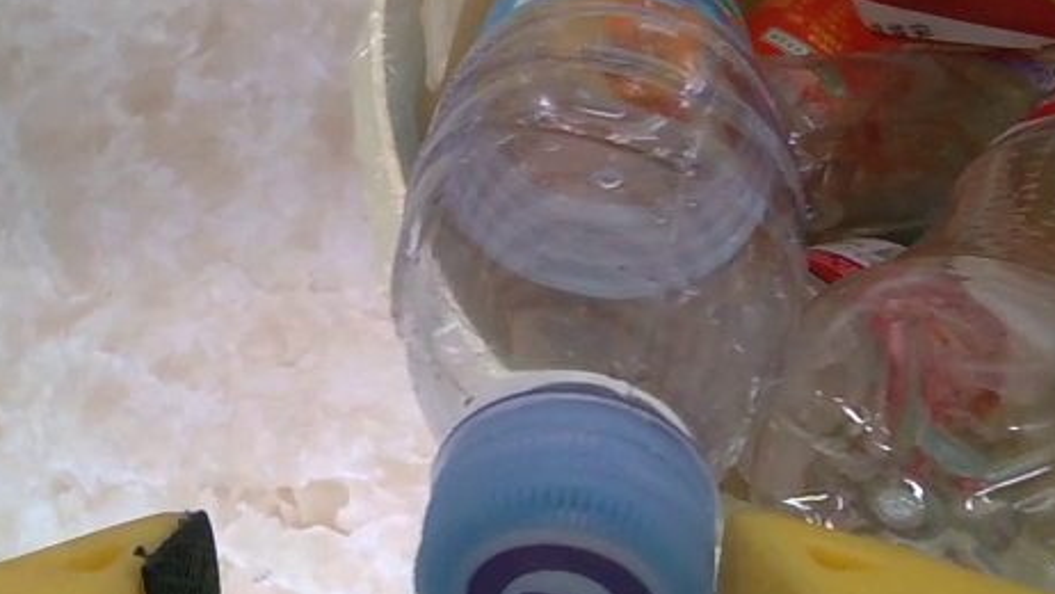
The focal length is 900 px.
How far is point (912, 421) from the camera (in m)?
0.14
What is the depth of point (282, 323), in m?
0.51
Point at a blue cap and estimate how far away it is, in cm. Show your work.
Location: (562, 572)
Opposite edges: (424, 537), (714, 547)
Apparent size = √((714 - 424)² + (547 - 537)²) = 290 px
Actual size ≈ 2.7 cm
Distance from the camera = focal length × actual size / apparent size = 900 × 2.7 / 290 = 8.4 cm
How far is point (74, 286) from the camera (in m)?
0.54
